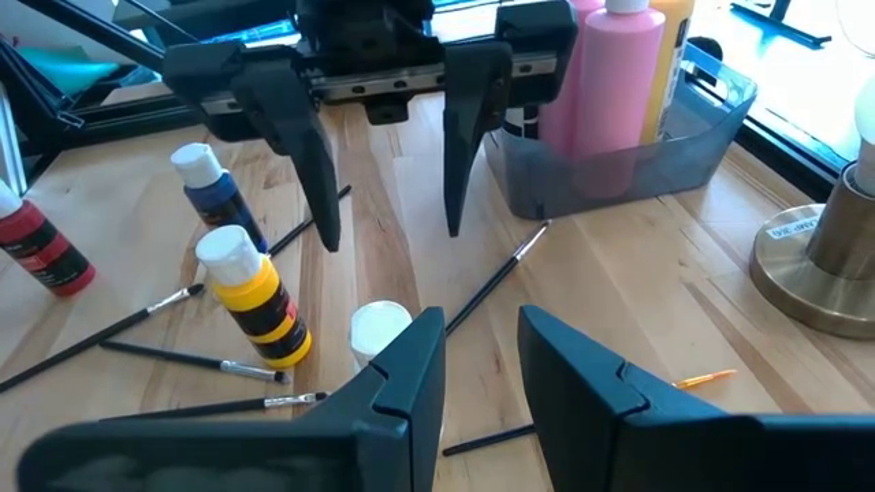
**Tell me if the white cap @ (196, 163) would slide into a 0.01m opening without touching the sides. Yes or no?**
No.

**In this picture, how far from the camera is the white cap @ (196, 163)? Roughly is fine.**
Around 12in.

